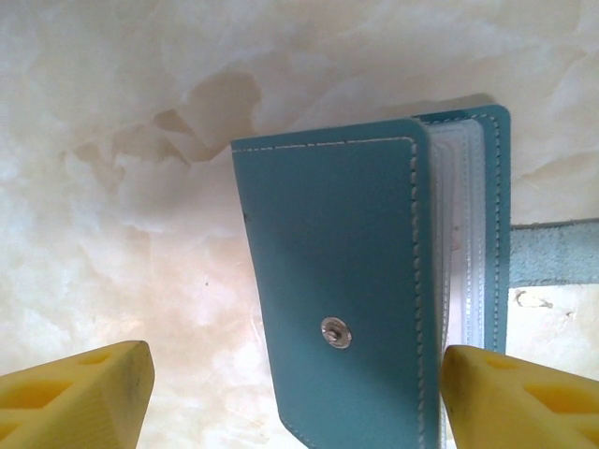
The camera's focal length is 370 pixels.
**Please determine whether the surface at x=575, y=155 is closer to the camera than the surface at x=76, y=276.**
yes

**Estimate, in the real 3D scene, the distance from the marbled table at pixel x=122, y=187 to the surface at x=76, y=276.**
about 0.048 meters

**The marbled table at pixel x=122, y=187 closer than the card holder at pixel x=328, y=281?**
no

